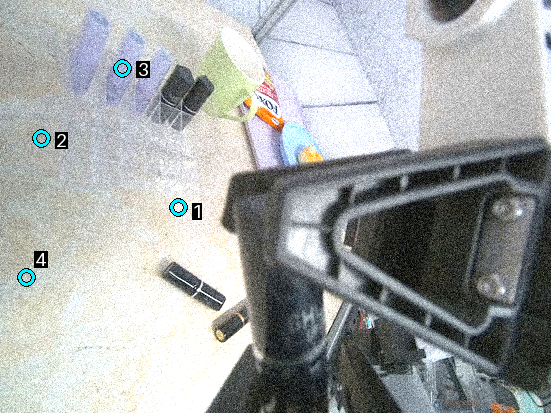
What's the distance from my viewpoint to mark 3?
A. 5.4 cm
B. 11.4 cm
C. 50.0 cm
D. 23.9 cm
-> D. 23.9 cm
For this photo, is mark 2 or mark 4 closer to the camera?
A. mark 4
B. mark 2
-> A. mark 4
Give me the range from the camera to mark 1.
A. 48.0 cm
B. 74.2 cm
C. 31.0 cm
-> C. 31.0 cm
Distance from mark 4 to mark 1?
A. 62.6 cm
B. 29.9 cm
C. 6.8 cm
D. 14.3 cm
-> D. 14.3 cm
